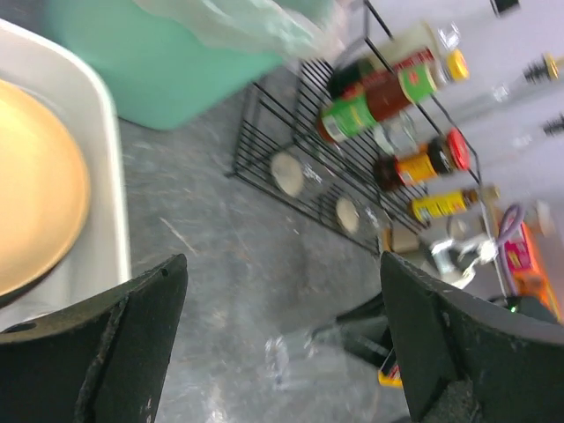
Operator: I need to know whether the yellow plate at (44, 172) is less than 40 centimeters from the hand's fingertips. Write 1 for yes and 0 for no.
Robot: 1
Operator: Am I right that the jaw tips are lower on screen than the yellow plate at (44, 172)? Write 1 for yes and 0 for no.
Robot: 1
